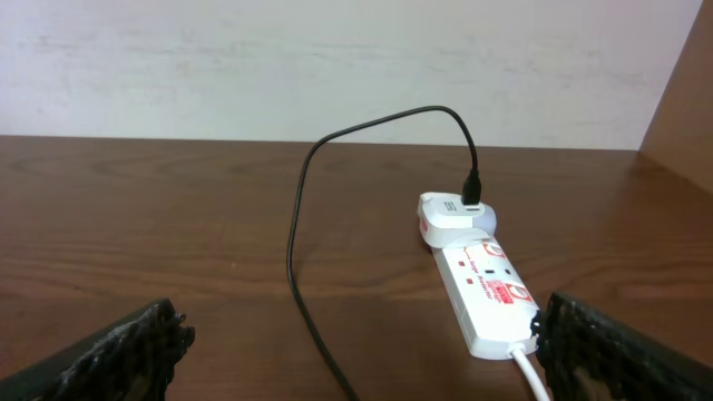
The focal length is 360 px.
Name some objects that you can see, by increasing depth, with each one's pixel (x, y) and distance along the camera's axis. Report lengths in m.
- white plug adapter: [495, 312]; 0.281 m
- white power strip: [495, 312]; 0.281 m
- black USB cable: [471, 185]; 0.353 m

